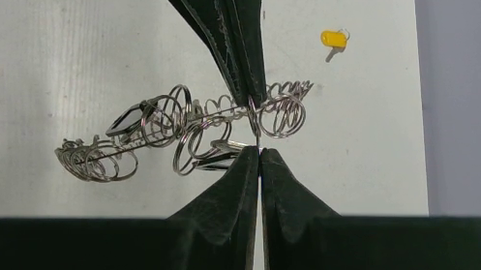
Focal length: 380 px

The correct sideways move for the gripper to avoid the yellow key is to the left.
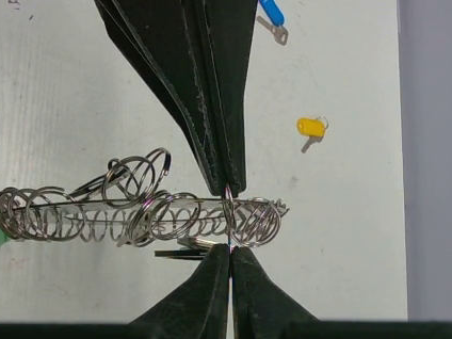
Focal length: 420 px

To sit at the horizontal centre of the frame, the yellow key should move left.
